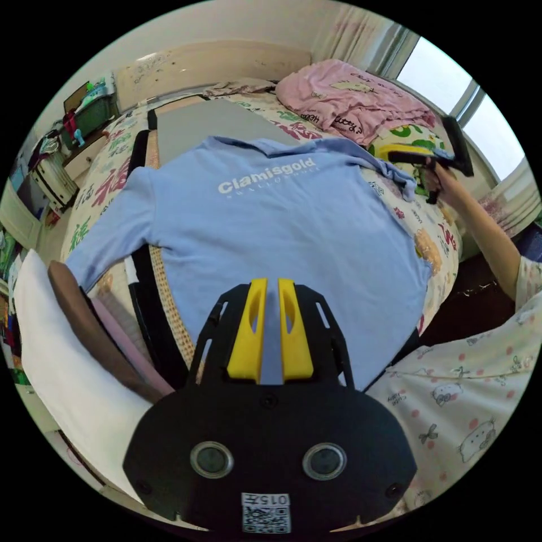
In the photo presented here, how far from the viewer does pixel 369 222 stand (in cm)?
37.5

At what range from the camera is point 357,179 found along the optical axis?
0.440m

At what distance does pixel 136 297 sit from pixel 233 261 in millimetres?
207

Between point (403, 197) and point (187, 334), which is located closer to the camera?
point (187, 334)

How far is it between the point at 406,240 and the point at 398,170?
408mm

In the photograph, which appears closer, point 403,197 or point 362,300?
point 362,300

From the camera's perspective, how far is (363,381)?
0.248 m

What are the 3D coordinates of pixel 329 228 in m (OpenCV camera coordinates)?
(0.129, -0.109, 0.337)

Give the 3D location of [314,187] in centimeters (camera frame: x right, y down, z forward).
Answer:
(11.0, -23.5, 37.3)

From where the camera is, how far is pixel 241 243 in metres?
0.292

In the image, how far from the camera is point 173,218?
0.285m

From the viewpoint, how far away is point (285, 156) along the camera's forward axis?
1.317 feet

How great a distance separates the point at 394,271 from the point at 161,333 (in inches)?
21.14

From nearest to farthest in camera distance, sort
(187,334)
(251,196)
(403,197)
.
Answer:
(187,334)
(251,196)
(403,197)

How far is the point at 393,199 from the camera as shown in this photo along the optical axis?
484 millimetres

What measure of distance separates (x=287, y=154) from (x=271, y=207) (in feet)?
0.808

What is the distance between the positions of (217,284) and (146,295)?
5.74 inches

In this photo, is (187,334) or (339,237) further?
(339,237)

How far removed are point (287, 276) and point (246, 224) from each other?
5.22 inches

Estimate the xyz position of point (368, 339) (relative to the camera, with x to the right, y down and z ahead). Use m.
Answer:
(0.196, 0.129, 0.275)

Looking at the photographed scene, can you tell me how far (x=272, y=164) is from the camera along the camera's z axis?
38.0cm

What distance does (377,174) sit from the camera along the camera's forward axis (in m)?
0.525

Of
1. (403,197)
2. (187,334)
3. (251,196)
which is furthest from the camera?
(403,197)
